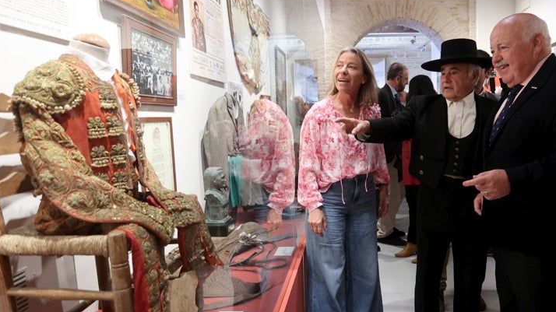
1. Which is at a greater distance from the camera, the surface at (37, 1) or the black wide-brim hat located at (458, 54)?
The black wide-brim hat located at (458, 54)
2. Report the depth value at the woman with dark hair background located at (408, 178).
About 3.73m
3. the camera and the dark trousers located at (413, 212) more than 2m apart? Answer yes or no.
Yes
